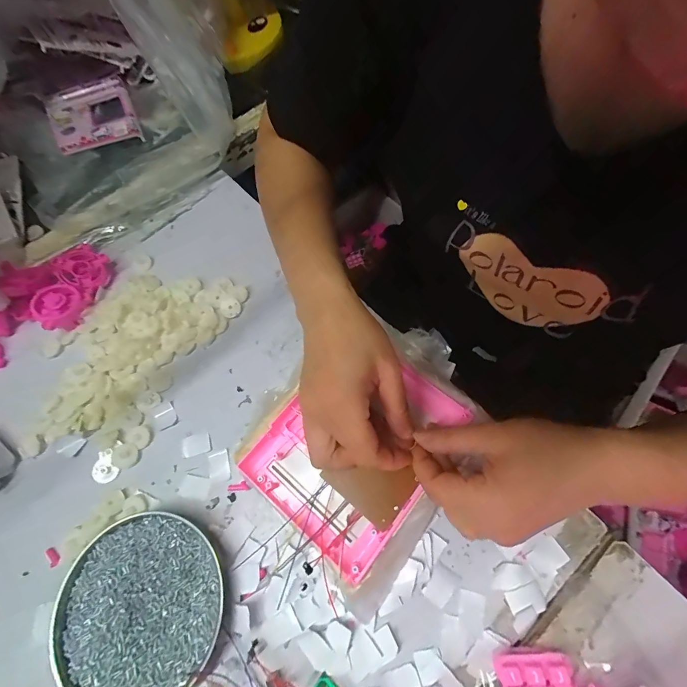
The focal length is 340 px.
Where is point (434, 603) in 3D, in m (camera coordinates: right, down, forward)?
(0.074, 0.212, 0.280)

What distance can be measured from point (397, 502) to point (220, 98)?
550 mm

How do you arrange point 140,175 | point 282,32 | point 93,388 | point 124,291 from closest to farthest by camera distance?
point 93,388 < point 124,291 < point 140,175 < point 282,32

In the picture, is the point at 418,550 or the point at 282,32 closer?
the point at 418,550

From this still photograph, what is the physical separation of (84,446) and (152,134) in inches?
18.07

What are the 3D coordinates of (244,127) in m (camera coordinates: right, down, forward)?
(-0.144, -0.317, 0.505)

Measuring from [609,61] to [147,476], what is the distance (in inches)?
18.04

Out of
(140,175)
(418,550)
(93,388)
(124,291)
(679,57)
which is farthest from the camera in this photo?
(140,175)

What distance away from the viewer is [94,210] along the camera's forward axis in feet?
1.44

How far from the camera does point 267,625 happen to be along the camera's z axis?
279mm

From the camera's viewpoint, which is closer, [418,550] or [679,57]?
[679,57]

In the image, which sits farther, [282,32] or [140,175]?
[282,32]

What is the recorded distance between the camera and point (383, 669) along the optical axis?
26.6cm

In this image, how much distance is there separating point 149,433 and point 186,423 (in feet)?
0.12

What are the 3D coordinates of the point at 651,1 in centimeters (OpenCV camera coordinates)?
(14.9, -16.6, 16.6)

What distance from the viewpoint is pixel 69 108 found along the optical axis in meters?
0.52

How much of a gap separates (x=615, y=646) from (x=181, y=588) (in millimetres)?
337

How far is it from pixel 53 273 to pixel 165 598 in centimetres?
37.5

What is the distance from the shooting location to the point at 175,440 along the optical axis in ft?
1.13

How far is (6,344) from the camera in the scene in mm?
396

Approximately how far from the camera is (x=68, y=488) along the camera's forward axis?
34.0 centimetres

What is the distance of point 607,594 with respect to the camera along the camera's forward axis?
0.26 metres

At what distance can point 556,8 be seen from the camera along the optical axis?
0.555 feet
